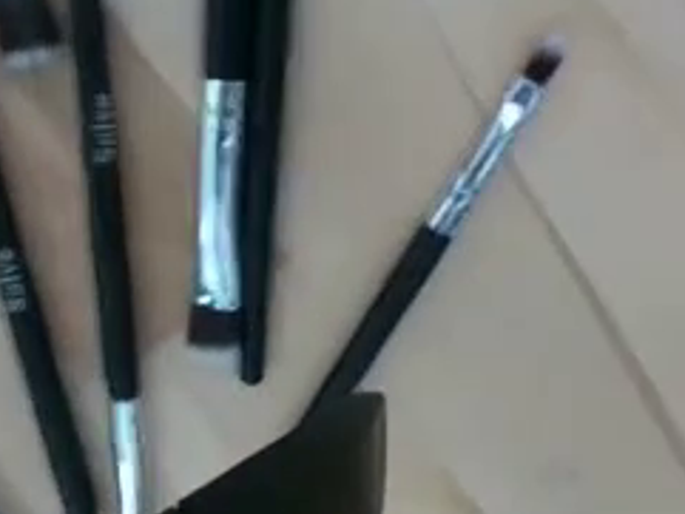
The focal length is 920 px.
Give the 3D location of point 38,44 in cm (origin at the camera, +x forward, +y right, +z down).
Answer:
(16.0, -4.8, -3.4)

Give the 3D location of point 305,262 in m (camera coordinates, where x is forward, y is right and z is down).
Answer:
(0.171, -0.006, 0.001)

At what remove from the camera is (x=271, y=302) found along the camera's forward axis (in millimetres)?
174

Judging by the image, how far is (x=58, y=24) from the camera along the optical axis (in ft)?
0.531

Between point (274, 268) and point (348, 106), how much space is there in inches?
1.29

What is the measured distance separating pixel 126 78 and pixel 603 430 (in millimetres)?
110

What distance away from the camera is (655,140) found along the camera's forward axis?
0.159 meters

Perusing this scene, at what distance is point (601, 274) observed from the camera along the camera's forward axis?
168mm

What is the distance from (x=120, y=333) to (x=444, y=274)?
6.0cm

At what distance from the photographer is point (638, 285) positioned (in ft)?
0.550

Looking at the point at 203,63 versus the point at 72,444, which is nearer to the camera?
the point at 203,63

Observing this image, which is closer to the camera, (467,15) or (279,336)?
(467,15)

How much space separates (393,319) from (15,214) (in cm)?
6.8

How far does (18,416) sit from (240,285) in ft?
0.167

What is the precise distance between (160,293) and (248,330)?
17mm

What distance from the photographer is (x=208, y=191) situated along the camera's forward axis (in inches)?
6.59

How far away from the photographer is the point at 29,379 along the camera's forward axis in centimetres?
17.9

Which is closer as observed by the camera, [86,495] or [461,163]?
[461,163]

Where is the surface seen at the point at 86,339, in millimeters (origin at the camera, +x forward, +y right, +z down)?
(179, -46, 15)

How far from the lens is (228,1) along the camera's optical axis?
0.511ft

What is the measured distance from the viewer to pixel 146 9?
16.0 centimetres
